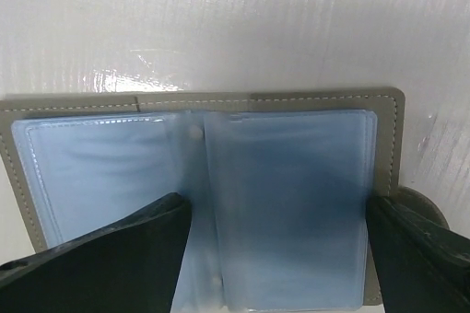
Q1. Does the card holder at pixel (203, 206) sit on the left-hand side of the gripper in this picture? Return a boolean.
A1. True

